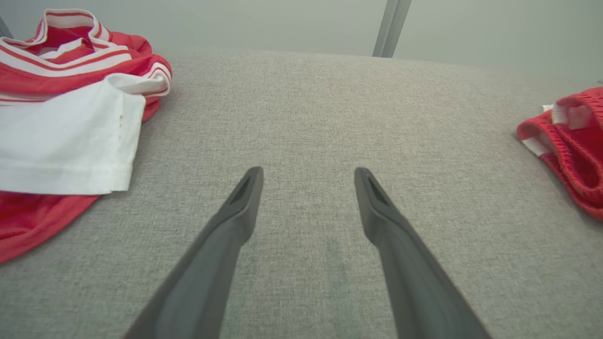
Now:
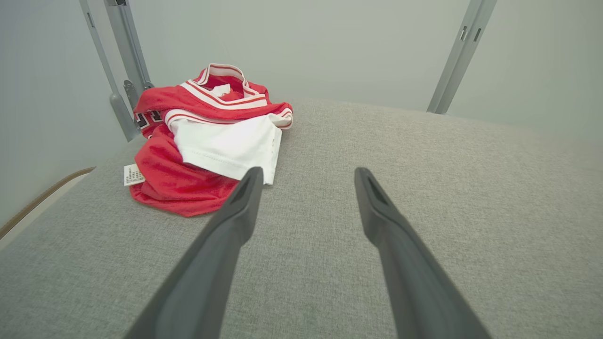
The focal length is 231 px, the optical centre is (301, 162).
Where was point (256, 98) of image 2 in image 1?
[109, 52]
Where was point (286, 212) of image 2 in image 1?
[147, 234]
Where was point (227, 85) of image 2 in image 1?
[78, 41]
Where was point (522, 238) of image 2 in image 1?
[486, 210]
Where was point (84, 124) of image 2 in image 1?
out of view
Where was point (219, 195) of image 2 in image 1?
[34, 223]
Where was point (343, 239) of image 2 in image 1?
[236, 265]
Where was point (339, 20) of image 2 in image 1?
out of view
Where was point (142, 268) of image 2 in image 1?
out of view
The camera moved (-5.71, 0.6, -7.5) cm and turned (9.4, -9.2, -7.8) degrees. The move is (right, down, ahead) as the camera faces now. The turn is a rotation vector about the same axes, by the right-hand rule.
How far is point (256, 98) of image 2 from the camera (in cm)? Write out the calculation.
Same point in image 1: (109, 52)
Lens distortion: too large to triangulate
Estimated depth ≈ 29.2 cm
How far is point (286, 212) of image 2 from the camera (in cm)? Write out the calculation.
Same point in image 1: (147, 234)
Lens distortion: small
Without the rotation = (147, 234) rotated by (-9.4, 9.2, 7.8) degrees = (179, 250)
Disparity in x = 179 − 286 = -107 px
Pixels from centre = 179 − 301 = -122 px
Depth = (focal length × move right − pixels from centre × move ahead) / disparity = (231 × (-5.71) − (-122) × (-7.5)) / (-107) = (-1319.01 − 915) / (-107) = -2234.01 / (-107) = 20.9 cm
